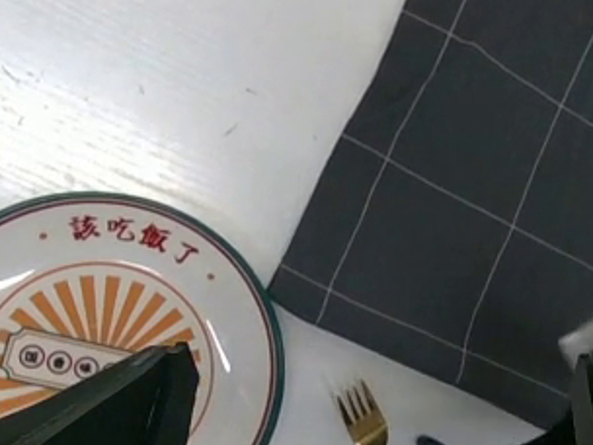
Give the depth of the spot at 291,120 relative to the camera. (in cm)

Approx. 46.4 centimetres

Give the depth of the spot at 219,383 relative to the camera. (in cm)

Approx. 45.3 centimetres

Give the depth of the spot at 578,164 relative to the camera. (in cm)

Approx. 50.4 centimetres

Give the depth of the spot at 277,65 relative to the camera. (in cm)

Approx. 46.2 centimetres

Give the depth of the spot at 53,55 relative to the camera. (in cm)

Approx. 43.5 centimetres

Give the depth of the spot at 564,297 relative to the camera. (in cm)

Approx. 50.1 centimetres

